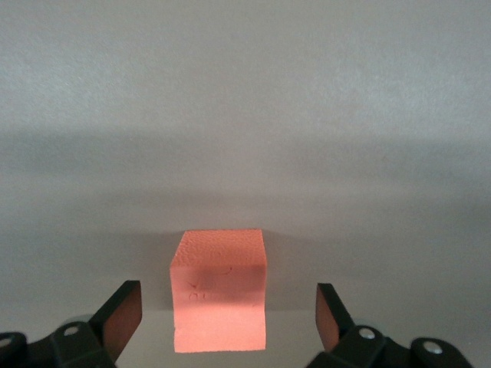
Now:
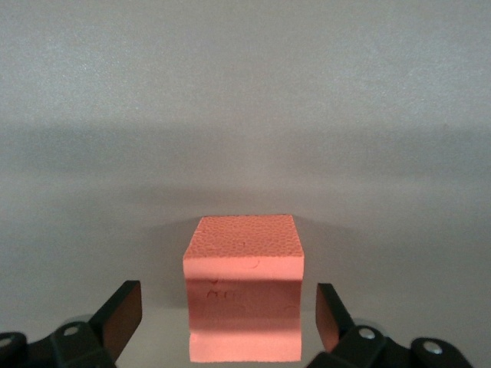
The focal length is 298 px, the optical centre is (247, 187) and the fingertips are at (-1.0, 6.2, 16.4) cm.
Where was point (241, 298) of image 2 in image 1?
[216, 298]
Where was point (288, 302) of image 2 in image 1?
[255, 302]
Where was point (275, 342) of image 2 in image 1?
[244, 335]
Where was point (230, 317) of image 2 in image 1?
[208, 314]
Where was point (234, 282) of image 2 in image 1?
[211, 285]
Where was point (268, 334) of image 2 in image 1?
[239, 328]
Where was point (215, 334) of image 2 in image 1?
[195, 329]
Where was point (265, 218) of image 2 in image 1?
[238, 232]
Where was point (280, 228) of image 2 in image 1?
[250, 241]
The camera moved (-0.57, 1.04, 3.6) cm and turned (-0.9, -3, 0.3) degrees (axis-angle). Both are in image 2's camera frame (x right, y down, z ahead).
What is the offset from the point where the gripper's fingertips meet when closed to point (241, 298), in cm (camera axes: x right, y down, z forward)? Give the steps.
In image 1: (216, 298)
Lens distortion: small
Without the rotation = (216, 298) rotated by (0.9, 3, -0.3) degrees = (232, 292)
Parallax in x = 232 - 241 = -9 px, too small to triangulate
Estimated depth ≈ 14.7 cm
Right of the camera = (x - centre x) · depth / focal length = (241 - 247) · 14.7 / 298 = -0.3 cm
Down from the camera = (y - centre y) · depth / focal length = (298 - 187) · 14.7 / 298 = 5.5 cm
Offset = (right, down, depth) - fingertips = (-0.3, 5.5, 14.7) - (-1.0, 6.2, 16.4) = (0.7, -0.7, -1.7) cm
Between the fingers? yes
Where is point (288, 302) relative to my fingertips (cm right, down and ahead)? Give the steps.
In image 1: (255, 302)
Lens distortion: small
Without the rotation = (255, 302) rotated by (0.9, 3, -0.3) degrees = (271, 297)
Parallax in x = 271 - 288 = -17 px
Pixels from centre = 271 - 247 = 24 px
Depth = (focal length · move right - pixels from centre · move ahead) / parallax = (298 · (-0.57) - 24 · 3.6) / (-17) = (-169.86 - 86.4) / (-17) = -256.26 / (-17) = 15.1 cm
Right of the camera = (x - centre x) · depth / focal length = (288 - 247) · 15.1 / 298 = 2.1 cm
Down from the camera = (y - centre y) · depth / focal length = (302 - 187) · 15.1 / 298 = 5.8 cm
Offset = (right, down, depth) - fingertips = (2.1, 5.8, 15.1) - (-1.0, 6.2, 16.4) = (3.1, -0.4, -1.3) cm
Between the fingers? maybe
